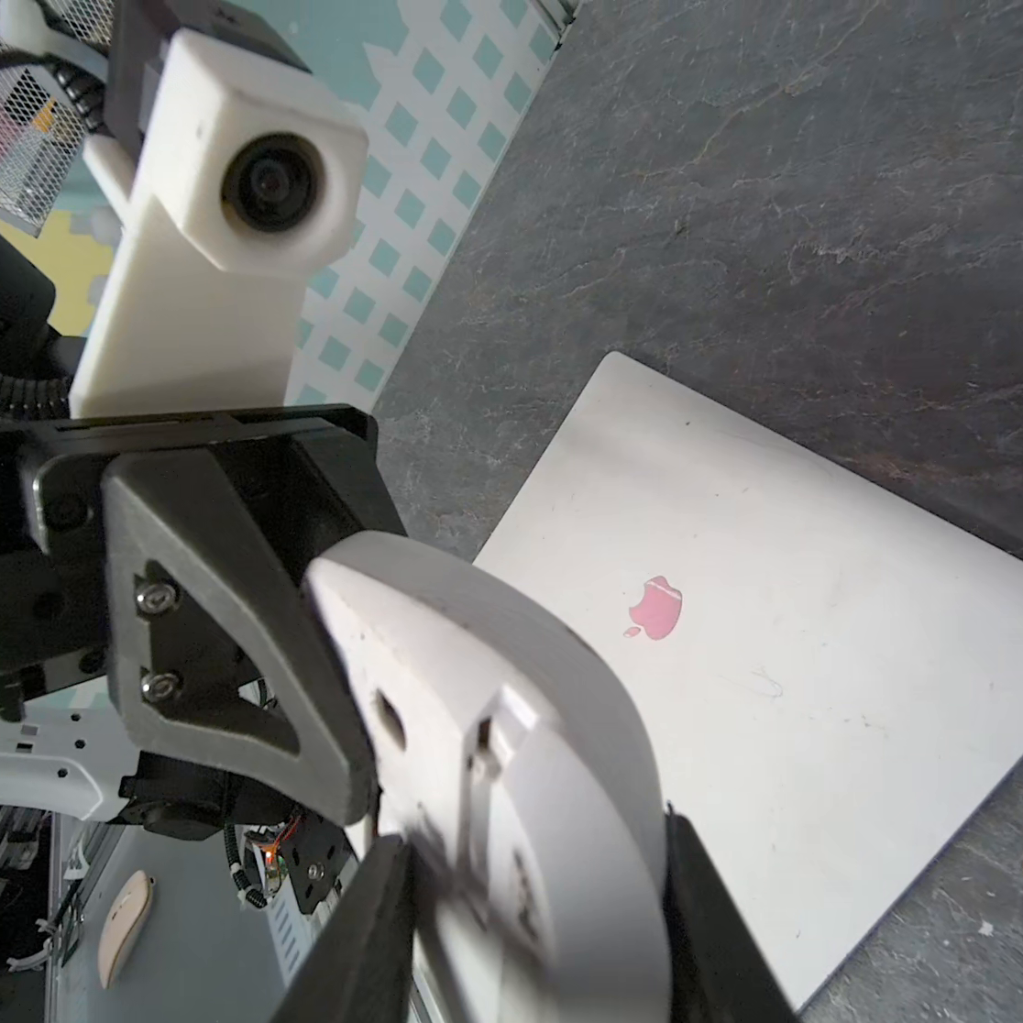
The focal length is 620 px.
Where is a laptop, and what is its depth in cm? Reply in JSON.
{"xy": [845, 658], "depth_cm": 27.5}
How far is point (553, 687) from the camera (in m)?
0.08
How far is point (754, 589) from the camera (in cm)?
31.2
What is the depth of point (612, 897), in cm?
7.2
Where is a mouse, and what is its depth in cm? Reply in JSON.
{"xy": [130, 907], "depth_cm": 66.9}
